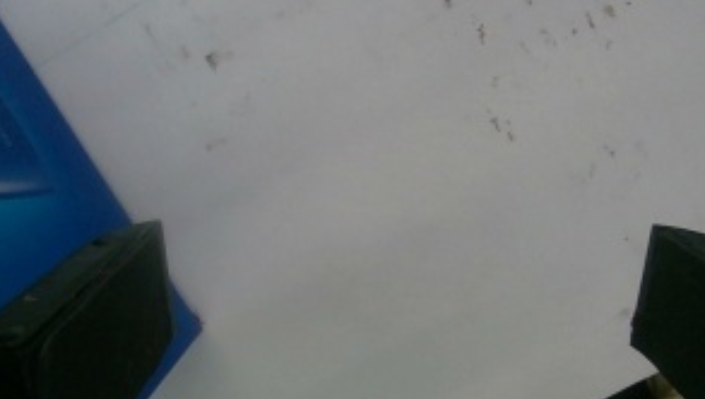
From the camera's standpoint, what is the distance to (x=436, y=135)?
26.5cm

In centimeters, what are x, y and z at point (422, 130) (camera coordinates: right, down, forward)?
(3.5, -3.4, 26.5)

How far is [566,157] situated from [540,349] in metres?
0.10

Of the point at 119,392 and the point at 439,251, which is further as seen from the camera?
the point at 439,251

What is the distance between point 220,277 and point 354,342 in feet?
0.26

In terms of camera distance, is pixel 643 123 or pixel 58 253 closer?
pixel 58 253

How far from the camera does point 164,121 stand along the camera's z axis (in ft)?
0.87

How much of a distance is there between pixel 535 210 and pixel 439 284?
2.47 inches

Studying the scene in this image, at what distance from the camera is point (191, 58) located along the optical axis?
0.855ft

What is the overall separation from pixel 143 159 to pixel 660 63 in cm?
26.4

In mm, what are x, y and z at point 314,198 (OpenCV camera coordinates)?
(-20, 0, 269)

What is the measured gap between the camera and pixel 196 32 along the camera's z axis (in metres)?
0.26

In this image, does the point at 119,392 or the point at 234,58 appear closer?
the point at 119,392

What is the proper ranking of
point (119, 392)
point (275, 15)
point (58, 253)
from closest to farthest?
1. point (119, 392)
2. point (58, 253)
3. point (275, 15)

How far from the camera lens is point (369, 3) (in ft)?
0.84

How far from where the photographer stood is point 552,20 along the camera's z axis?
0.844ft

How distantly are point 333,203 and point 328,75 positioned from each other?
0.210 feet

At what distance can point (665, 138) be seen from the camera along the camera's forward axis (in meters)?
0.26

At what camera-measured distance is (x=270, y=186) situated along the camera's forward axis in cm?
26.9

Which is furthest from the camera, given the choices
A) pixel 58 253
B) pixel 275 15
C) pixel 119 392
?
pixel 275 15

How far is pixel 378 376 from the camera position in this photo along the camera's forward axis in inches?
11.09

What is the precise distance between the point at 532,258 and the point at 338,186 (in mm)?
109

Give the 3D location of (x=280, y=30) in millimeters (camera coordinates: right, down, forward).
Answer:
(-36, -83, 259)
